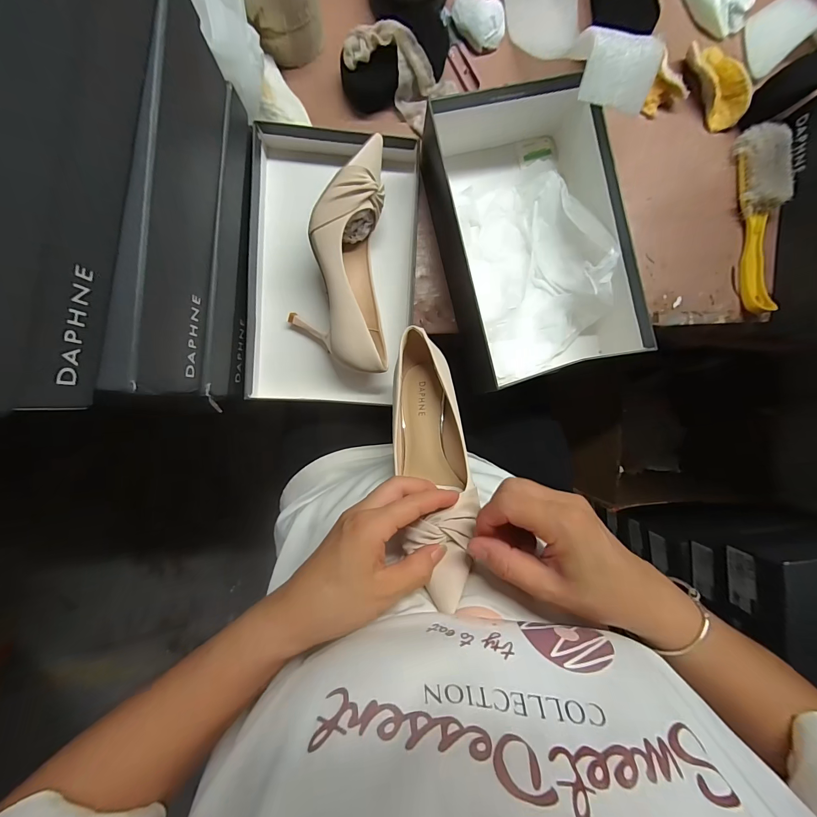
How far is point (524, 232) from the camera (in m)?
0.37
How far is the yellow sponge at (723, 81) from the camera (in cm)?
44.7
